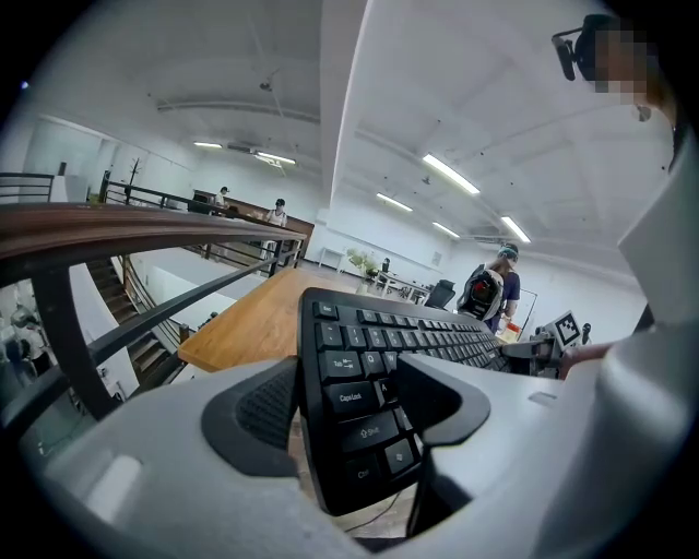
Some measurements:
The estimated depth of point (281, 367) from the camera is 9 cm.
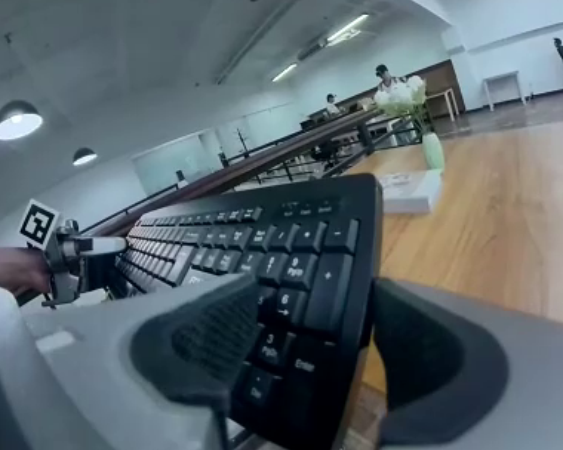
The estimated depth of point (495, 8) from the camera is 177 cm.
